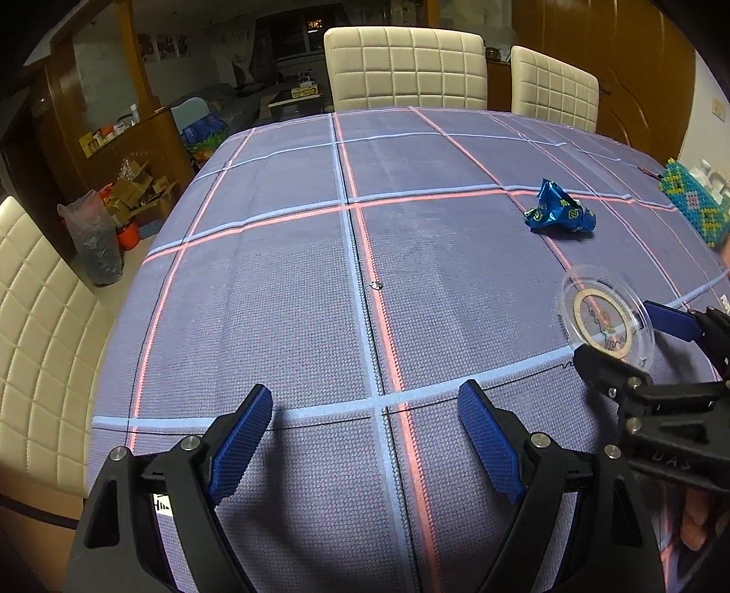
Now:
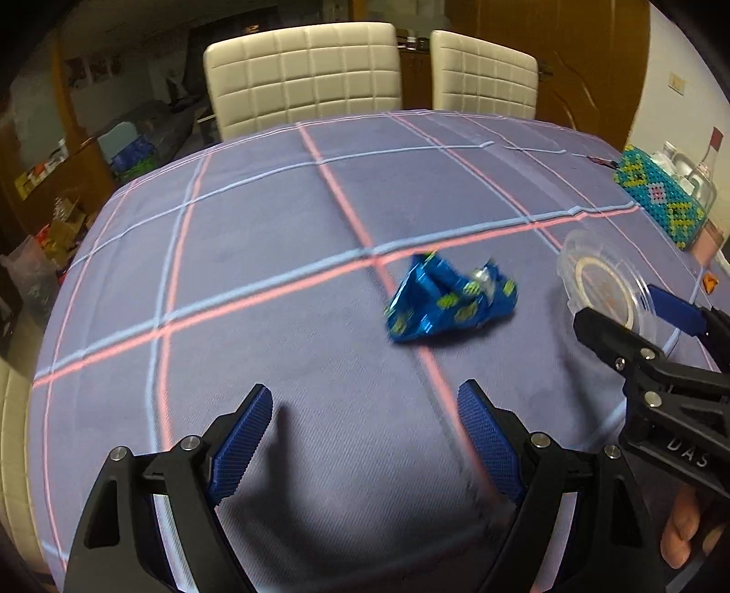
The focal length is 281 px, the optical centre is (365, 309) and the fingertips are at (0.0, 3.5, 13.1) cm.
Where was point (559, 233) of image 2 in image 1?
[616, 207]
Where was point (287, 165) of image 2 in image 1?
[419, 132]
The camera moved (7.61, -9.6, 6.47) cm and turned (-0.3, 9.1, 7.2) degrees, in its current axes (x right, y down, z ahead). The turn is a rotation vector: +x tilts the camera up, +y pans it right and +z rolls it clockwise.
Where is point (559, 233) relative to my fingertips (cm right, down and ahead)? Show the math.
In image 1: (616, 207)
Lens distortion: too large to triangulate
Estimated depth ≈ 20.5 cm
Right of the camera ≈ 17.7 cm
Down from the camera ≈ -7.0 cm
Offset = (right, down, depth) − fingertips = (17.7, -7.0, 20.5) − (0.0, 3.5, 13.1) = (17.7, -10.5, 7.4) cm
Between the fingers? no
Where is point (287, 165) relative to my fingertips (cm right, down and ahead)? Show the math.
In image 1: (419, 132)
Lens distortion: too large to triangulate
Estimated depth ≈ 27.3 cm
Right of the camera ≈ -8.7 cm
Down from the camera ≈ -16.0 cm
Offset = (right, down, depth) − fingertips = (-8.7, -16.0, 27.3) − (0.0, 3.5, 13.1) = (-8.7, -19.5, 14.2) cm
Between the fingers? no
